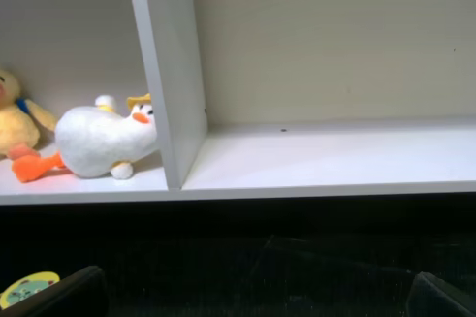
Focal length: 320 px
What's the distance between the gripper's fingertips and the white duck plush at <103, 141>, in mm? Leave out the unit.

283

By how much, and which way, is the yellow duck plush at <6, 131> off to the side of the gripper, in mm?

left by 313

How far does the camera sit from the yellow duck plush at <6, 131>, in mm? Leave out the unit.

384

